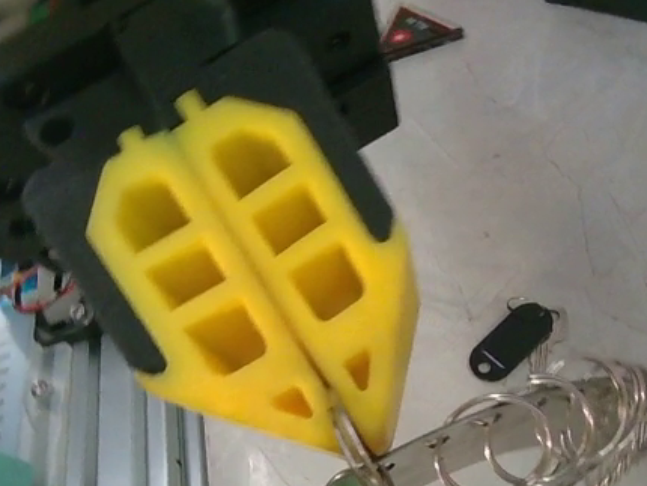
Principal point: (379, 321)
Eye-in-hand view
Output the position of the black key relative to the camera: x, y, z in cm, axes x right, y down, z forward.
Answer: [6.5, 1.0, 29.1]
